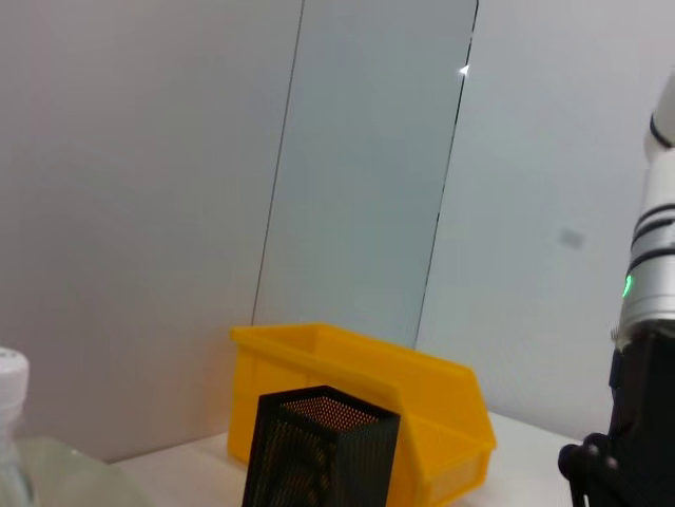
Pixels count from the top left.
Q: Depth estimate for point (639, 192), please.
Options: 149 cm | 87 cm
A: 87 cm
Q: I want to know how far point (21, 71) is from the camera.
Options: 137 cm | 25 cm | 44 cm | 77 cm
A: 44 cm
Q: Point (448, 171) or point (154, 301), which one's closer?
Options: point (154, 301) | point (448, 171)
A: point (154, 301)
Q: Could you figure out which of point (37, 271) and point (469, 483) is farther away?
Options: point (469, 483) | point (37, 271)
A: point (469, 483)
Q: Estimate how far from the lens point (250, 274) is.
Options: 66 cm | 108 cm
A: 66 cm
